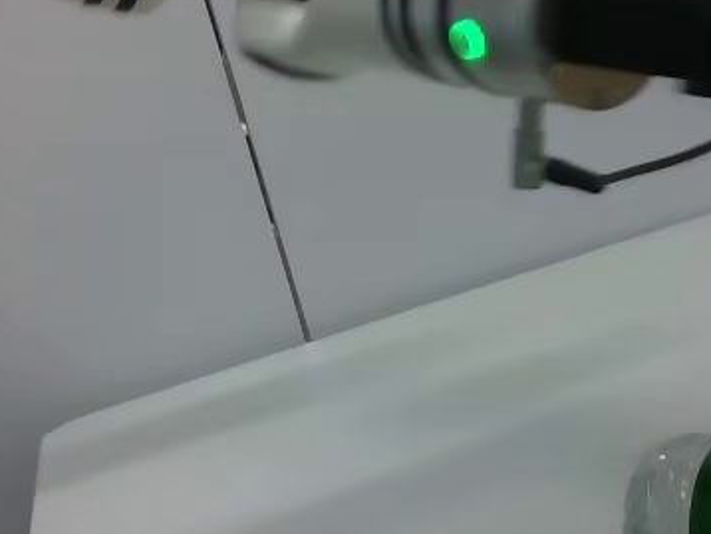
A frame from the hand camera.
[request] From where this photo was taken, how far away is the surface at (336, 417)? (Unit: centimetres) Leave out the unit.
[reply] 71.1
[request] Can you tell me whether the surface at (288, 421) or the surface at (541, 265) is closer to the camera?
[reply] surface at (288, 421)
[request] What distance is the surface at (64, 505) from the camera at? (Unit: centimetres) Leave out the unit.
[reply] 69.4
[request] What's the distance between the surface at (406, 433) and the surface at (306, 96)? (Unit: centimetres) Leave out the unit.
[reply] 30.6
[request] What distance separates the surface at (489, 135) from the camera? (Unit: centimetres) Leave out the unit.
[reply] 89.7
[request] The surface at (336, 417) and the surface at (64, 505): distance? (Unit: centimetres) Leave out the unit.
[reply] 16.0
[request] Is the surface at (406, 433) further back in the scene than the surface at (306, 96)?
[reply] No
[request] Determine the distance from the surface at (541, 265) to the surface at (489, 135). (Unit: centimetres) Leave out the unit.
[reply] 11.0
